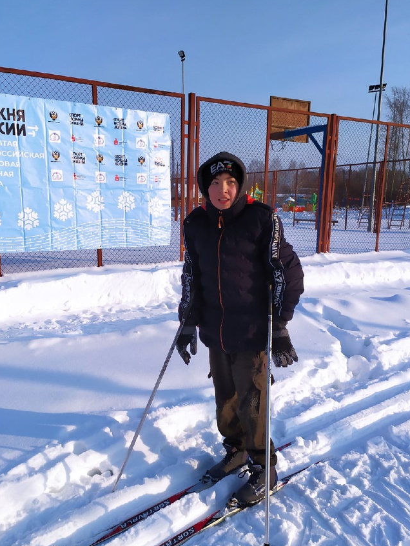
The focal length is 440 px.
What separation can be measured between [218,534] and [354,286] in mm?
6453

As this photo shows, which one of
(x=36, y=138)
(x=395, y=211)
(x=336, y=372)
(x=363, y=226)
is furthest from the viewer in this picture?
(x=395, y=211)

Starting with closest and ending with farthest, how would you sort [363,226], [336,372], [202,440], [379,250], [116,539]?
[116,539] < [202,440] < [336,372] < [379,250] < [363,226]

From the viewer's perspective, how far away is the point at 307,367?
408 cm

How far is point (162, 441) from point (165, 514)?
2.24ft

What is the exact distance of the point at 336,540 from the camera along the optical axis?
7.16 ft

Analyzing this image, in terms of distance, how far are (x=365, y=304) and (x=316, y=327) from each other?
1258 mm

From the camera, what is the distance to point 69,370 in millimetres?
3725

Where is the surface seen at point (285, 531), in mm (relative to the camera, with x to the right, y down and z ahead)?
(416, 1337, 2220)

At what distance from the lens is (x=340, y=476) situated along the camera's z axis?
8.86ft

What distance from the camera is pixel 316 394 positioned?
12.3ft

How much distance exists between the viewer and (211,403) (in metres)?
3.38

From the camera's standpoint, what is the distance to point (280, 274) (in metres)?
2.30

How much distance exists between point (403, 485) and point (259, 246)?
1.70m

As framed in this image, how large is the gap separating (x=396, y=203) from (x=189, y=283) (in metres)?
15.6

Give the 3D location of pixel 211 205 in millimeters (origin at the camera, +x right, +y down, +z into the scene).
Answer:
(35, -364, 2443)

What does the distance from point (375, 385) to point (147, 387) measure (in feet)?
6.63

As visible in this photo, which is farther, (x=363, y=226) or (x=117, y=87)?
(x=363, y=226)

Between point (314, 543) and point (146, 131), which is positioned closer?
point (314, 543)

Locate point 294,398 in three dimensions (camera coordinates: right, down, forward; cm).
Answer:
(75, 105, 366)

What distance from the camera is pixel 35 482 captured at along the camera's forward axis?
2368 mm

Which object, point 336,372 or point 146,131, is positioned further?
point 146,131

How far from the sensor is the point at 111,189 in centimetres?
669
